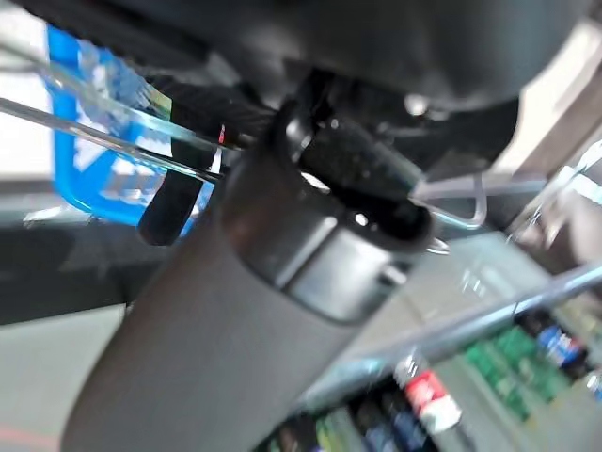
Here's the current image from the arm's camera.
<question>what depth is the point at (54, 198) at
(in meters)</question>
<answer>About 0.499 m.</answer>
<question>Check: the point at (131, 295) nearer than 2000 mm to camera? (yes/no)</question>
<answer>Yes.</answer>
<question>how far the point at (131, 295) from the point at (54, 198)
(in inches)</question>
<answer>About 12.0 in.</answer>
